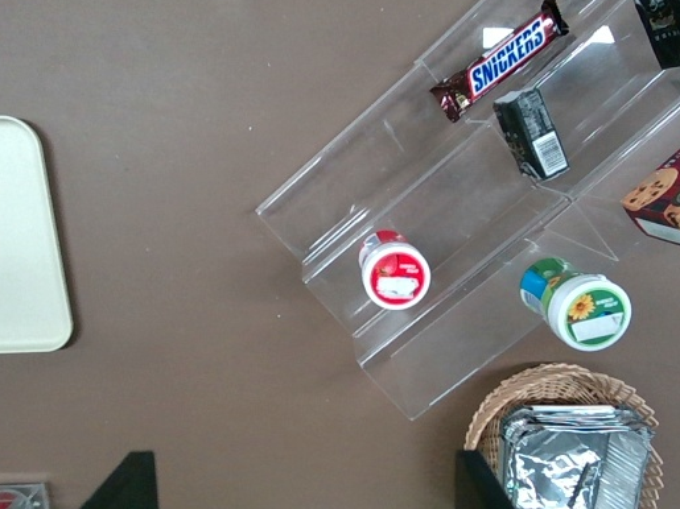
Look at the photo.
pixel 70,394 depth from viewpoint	62.3 cm.
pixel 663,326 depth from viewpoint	61.8 cm.
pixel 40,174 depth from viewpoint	55.5 cm.
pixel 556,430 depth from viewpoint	58.1 cm.
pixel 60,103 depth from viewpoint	54.4 cm.
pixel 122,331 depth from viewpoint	60.4 cm.
